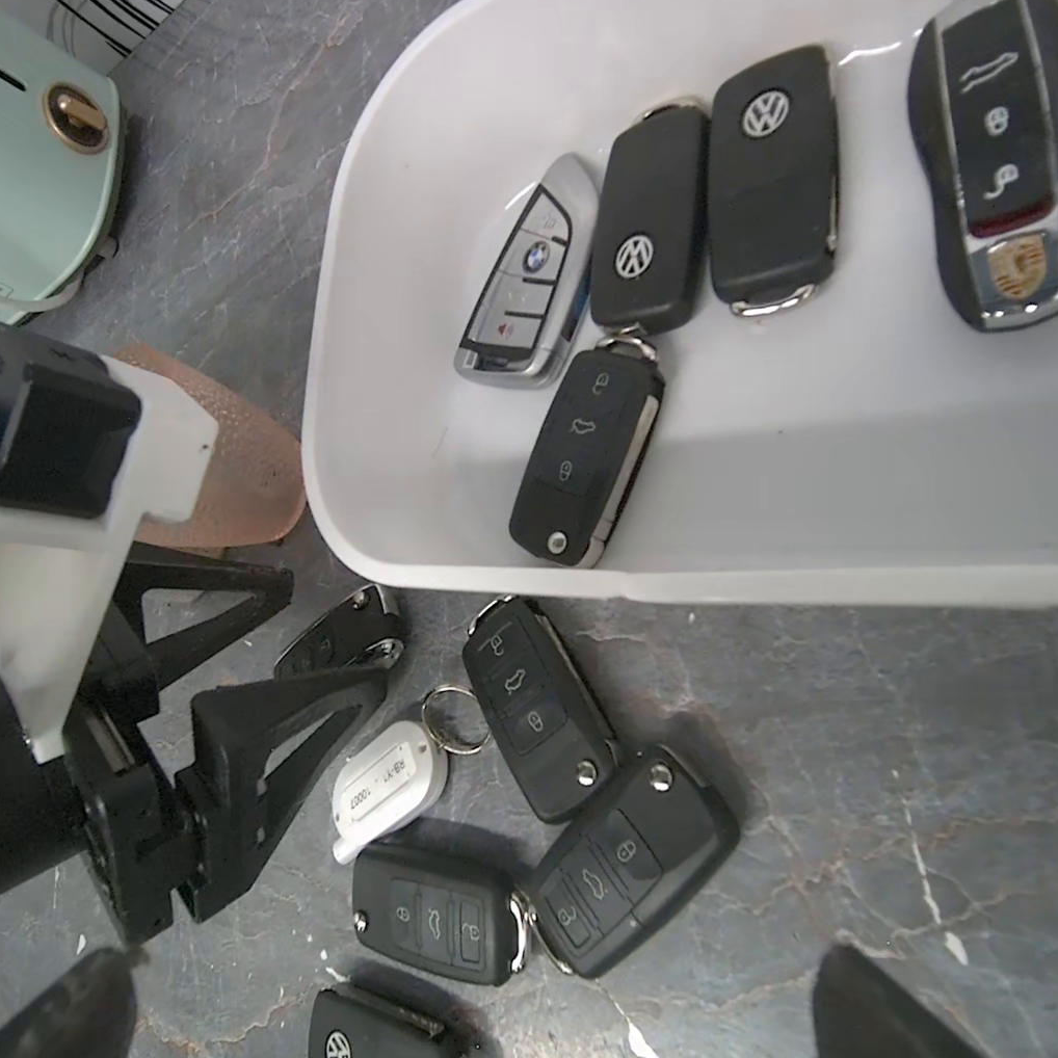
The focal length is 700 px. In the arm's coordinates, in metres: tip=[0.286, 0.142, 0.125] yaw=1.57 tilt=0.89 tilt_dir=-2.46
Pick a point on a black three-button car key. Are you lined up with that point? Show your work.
Black three-button car key: pixel (437, 911)
Where the gripper would land if it went straight down: (734, 845)
Offset right in the picture ≈ -0.094 m
Offset up in the picture ≈ -0.029 m
Picture right, in the arm's axes = (cos(yaw), sin(yaw)) = (cos(1.57), sin(1.57)) = (0.001, 1.000)
Picture up, in the arm's axes = (-sin(yaw), cos(yaw)) = (-1.000, 0.001)
Move = offset right × picture right + offset up × picture up = -0.094 × (0.001, 1.000) + (-0.029) × (-1.000, 0.001) = (0.029, -0.094) m
Target = tip + move = (0.286, 0.142) + (0.029, -0.094) = (0.315, 0.048) m
Distance to move = √(0.029² + (-0.094)²) = 0.098 m
Lined up (within 0.02 m)? 0.098 ≥ 0.02, so no
